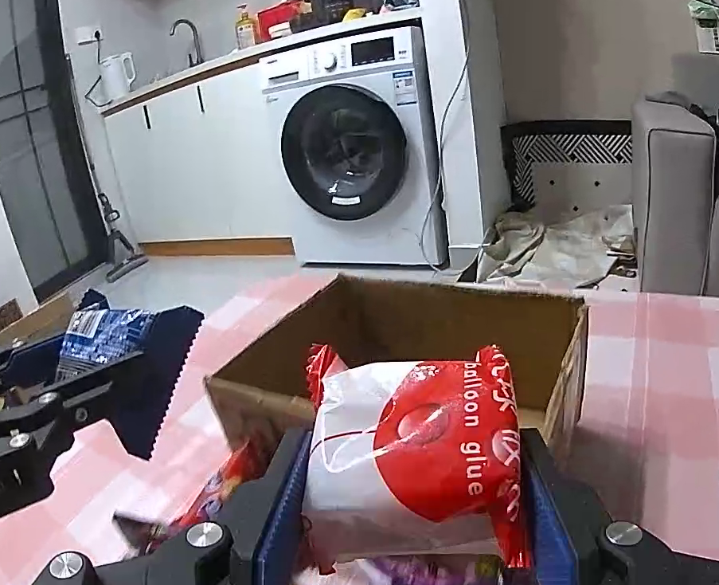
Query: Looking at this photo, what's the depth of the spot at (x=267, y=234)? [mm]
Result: 2665 mm
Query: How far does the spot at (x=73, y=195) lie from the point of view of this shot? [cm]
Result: 285.1 cm
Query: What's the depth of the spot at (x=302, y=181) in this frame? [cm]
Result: 221.2 cm
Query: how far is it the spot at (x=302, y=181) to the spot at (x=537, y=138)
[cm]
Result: 121.8 cm
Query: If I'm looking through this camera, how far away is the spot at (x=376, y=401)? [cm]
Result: 11.2 cm
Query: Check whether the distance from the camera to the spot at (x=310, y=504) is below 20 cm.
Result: yes
